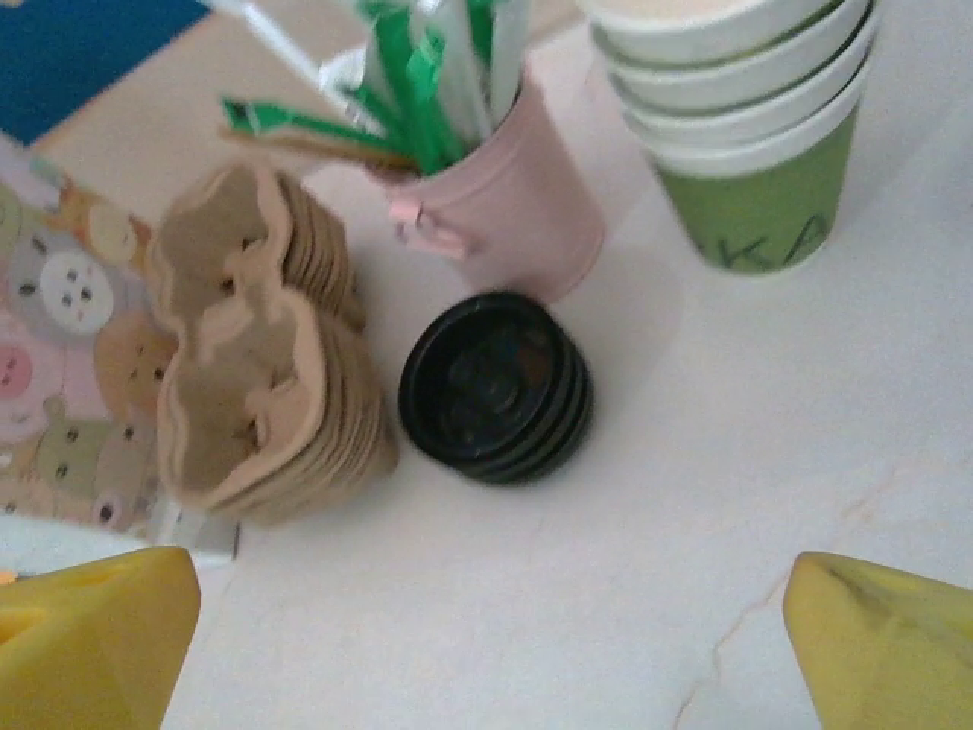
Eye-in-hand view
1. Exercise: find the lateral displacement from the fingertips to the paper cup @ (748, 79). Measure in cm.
7.9 cm to the right
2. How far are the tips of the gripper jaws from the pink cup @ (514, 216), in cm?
21.9 cm
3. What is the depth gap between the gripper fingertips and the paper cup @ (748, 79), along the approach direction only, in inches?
5.2 in
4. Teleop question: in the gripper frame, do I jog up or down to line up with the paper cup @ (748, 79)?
up
